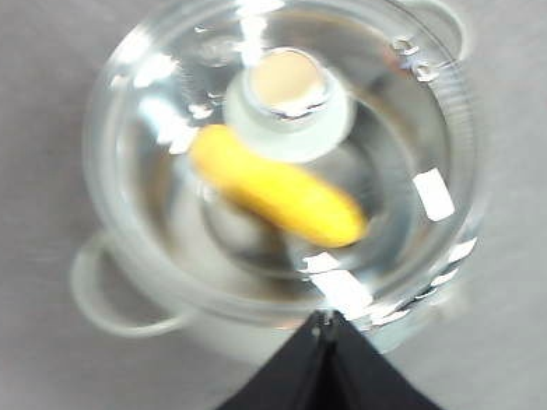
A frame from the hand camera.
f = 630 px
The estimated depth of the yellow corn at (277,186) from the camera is 43.8 cm.
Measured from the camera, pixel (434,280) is 37.4 cm away.
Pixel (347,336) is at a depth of 11.3 cm.
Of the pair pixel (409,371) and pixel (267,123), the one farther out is pixel (409,371).
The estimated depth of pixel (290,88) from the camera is 33.3 cm.
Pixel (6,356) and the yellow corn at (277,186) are 24.0 cm apart.
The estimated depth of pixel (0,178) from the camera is 54.9 cm.
